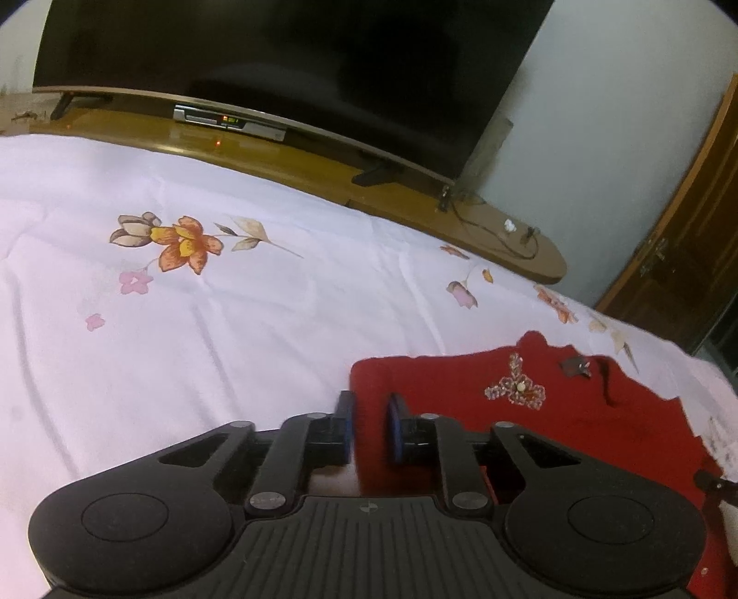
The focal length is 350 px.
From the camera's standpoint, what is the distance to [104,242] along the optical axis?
14.4cm

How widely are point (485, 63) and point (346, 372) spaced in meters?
0.706

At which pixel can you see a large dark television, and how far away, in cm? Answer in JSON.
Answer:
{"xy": [277, 55], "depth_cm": 51.2}

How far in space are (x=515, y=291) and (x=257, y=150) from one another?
546 millimetres

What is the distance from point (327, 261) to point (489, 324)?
0.433ft

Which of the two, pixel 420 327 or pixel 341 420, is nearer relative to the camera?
pixel 341 420

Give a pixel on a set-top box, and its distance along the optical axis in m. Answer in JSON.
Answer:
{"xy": [231, 121], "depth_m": 0.595}

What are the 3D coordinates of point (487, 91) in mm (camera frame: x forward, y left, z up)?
(578, -245, 473)

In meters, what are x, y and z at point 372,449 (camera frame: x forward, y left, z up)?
(0.124, -0.001, -0.050)

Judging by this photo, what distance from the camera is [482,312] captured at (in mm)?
267

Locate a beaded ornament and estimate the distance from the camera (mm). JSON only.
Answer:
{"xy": [515, 390], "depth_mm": 201}

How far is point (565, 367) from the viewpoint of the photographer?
24.6cm

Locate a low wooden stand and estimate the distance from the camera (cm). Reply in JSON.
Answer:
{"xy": [323, 171], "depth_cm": 62.3}

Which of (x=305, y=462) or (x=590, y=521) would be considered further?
(x=305, y=462)

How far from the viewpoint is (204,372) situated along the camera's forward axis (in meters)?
0.127

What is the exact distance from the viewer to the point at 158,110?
56.3 centimetres

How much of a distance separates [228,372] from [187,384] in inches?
0.74

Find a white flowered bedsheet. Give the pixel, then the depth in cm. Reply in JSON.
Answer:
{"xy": [208, 323], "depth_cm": 14.5}

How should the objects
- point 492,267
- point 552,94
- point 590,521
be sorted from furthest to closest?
point 552,94 > point 492,267 > point 590,521

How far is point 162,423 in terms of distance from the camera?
103 millimetres

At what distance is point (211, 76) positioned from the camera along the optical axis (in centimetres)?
51.7

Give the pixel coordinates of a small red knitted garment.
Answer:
(461, 415)

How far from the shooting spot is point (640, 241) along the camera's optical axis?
3.604ft
